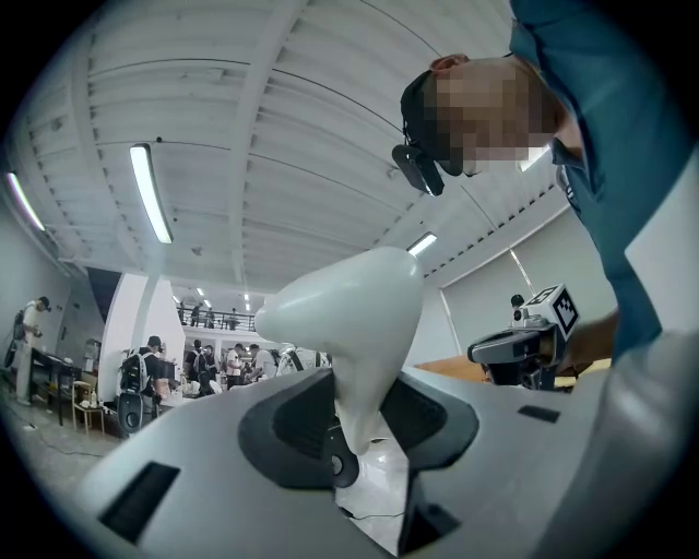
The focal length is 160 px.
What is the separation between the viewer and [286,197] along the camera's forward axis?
1568mm

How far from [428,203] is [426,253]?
1.225 metres

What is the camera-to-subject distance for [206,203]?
1377 millimetres

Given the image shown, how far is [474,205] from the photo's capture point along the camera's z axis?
1.926m

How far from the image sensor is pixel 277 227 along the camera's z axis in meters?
1.916

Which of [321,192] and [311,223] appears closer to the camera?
[321,192]

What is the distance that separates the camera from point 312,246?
2.329 meters

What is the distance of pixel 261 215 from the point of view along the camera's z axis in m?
1.704

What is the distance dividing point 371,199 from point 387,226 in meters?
0.524

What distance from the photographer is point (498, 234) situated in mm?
2440

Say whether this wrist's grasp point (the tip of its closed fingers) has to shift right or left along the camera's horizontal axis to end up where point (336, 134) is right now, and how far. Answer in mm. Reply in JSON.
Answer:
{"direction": "left", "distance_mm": 133}

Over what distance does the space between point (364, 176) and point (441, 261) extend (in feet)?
8.417

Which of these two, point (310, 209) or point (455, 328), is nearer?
point (310, 209)

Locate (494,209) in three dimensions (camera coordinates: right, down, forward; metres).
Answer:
(2.214, -1.157, 1.979)

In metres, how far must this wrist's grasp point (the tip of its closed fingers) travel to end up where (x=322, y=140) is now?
1.641

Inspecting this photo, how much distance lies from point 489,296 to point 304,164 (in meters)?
3.655

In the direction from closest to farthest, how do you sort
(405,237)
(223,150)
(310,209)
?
(223,150) → (310,209) → (405,237)

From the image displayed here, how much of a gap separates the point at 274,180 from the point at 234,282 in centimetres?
196.5

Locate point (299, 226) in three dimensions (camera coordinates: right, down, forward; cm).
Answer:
(-65.3, -71.1, 196.2)

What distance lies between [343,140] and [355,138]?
0.105 metres

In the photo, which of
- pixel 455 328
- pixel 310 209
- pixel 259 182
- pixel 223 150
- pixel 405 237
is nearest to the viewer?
pixel 223 150

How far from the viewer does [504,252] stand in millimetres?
2423

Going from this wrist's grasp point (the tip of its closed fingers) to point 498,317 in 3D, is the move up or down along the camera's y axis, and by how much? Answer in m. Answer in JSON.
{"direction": "down", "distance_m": 0.588}

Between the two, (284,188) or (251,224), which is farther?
(251,224)

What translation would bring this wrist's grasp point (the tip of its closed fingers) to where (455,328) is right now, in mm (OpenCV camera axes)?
(2233, 917, 3054)

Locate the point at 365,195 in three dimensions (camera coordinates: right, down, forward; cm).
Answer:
(14.8, -96.7, 170.2)

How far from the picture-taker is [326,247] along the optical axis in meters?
2.394
